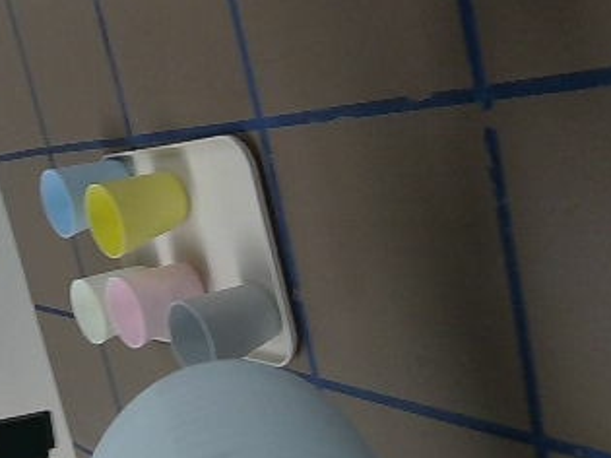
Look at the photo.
Could you tell me whether the IKEA cup seen at (x=136, y=208) would fit into a gap 0.1 m wide?
yes

How long is the IKEA cup seen at (x=136, y=208) please, in m?
Around 0.101 m, longest side.

